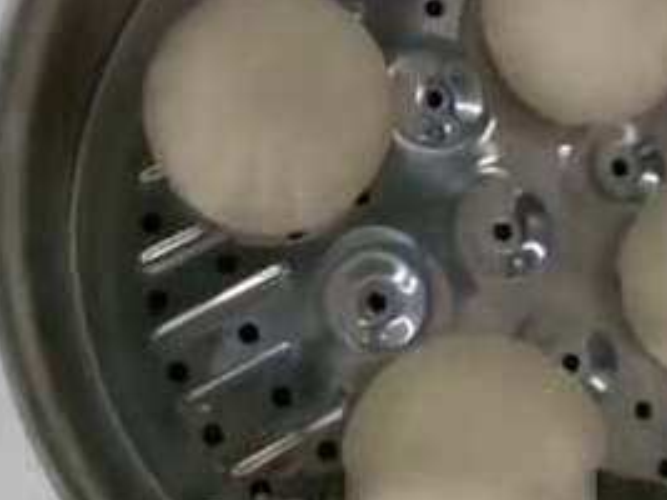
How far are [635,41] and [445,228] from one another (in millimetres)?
85

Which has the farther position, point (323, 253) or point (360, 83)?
point (323, 253)

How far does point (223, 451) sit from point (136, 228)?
7.6 cm

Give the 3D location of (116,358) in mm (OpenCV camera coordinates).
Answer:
(-65, 33, 255)

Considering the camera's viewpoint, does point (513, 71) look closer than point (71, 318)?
No

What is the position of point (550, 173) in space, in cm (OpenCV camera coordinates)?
(7.6, -2.6, 28.0)

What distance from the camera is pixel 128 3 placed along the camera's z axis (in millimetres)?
261

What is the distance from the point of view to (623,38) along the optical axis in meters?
0.251

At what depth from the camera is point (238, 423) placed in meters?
0.264

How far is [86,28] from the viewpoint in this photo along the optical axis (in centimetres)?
23.7

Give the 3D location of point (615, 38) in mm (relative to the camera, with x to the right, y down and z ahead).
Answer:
(89, -66, 251)

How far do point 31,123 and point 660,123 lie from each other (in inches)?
8.01

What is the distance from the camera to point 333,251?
0.273 metres

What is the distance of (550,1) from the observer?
10.00 inches

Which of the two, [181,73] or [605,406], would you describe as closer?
[181,73]

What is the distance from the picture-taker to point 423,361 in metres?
0.254

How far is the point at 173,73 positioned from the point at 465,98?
9.9 centimetres

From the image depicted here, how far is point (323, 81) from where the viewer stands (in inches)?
9.42

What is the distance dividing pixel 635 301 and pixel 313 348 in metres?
0.109

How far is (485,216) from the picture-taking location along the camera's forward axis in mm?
277

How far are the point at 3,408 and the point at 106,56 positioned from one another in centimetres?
21.2
